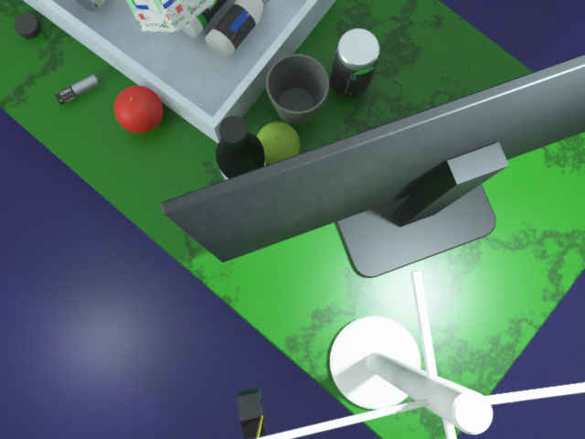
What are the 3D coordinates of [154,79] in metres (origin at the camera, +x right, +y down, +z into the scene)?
(-0.190, -0.193, 0.767)

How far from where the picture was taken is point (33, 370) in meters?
1.462

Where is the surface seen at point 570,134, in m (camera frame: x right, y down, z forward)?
(0.350, -0.106, 0.702)

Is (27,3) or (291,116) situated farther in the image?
(27,3)

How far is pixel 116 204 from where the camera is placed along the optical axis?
813 mm

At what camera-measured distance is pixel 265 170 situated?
0.359 metres

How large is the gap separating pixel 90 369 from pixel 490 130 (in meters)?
1.299

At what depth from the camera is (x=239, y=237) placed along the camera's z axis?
54.8cm

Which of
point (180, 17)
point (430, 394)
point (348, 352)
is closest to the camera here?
point (430, 394)

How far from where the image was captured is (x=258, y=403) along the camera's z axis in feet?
1.671

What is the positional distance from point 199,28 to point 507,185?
20.13 inches

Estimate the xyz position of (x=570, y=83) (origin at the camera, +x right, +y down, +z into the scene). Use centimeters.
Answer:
(20.6, -10.0, 41.2)

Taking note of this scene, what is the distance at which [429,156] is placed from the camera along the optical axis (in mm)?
494

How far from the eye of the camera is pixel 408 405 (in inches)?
16.91

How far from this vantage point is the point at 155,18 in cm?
70.1

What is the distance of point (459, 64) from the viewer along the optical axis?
0.857m

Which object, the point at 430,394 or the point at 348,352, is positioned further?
the point at 348,352

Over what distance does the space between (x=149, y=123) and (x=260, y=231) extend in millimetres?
321

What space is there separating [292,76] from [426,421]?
522 millimetres

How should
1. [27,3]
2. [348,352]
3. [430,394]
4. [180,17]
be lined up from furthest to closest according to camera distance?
[27,3] → [348,352] → [180,17] → [430,394]

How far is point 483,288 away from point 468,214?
10.8 centimetres

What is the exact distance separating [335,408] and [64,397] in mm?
707

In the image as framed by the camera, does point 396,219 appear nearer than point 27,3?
Yes
